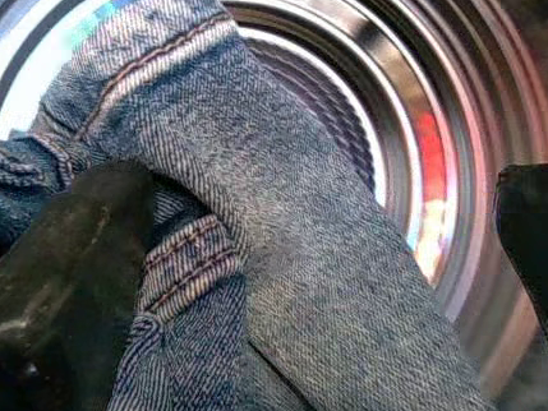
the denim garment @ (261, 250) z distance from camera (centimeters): 10.4
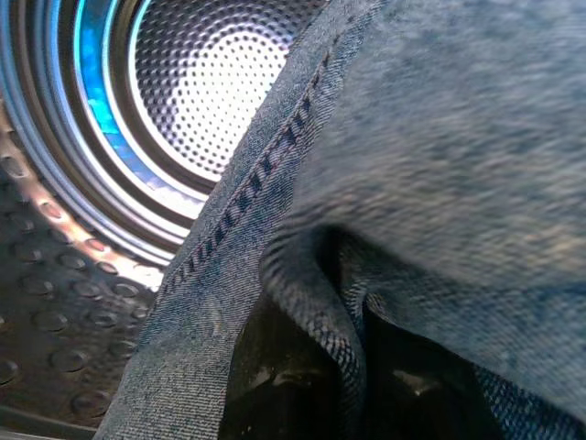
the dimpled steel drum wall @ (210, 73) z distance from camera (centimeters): 52.8
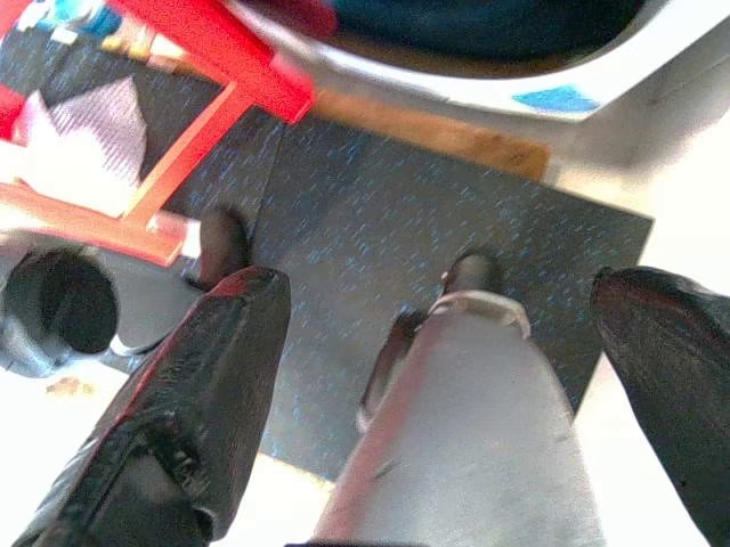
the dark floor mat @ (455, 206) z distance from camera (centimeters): 58.6
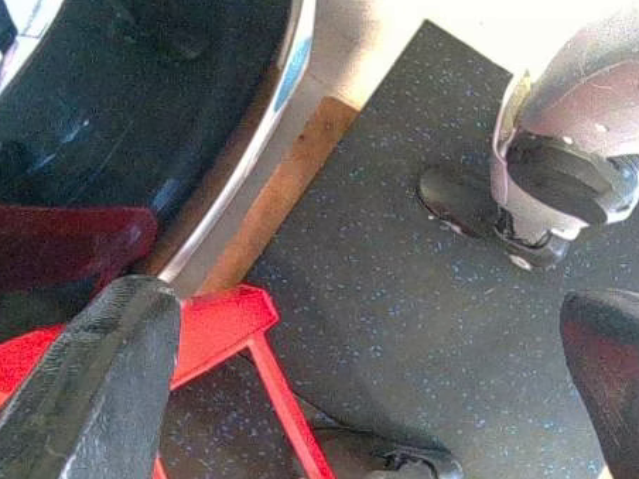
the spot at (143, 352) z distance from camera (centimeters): 8.0
